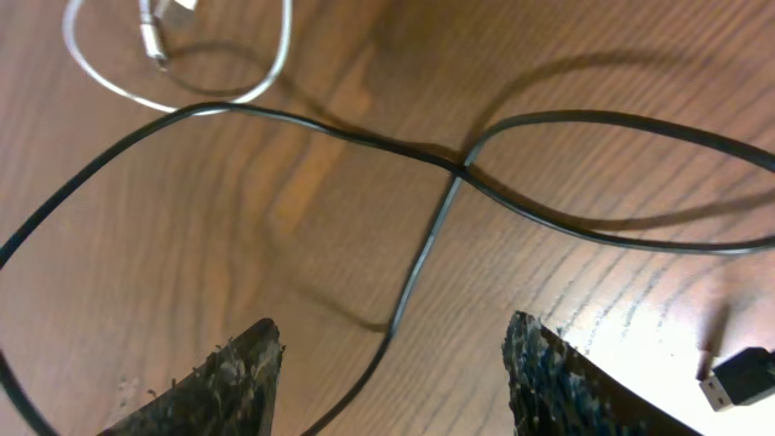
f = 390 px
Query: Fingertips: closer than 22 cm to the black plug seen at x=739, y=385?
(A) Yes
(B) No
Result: (A) Yes
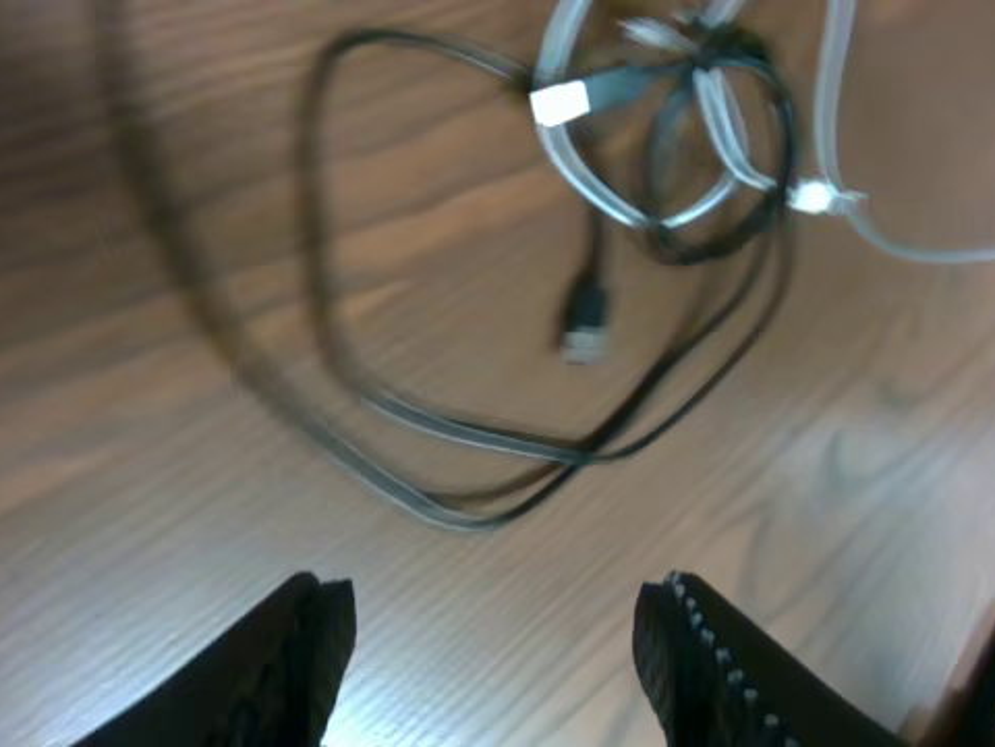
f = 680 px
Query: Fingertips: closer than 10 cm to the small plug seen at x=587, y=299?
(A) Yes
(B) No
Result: (B) No
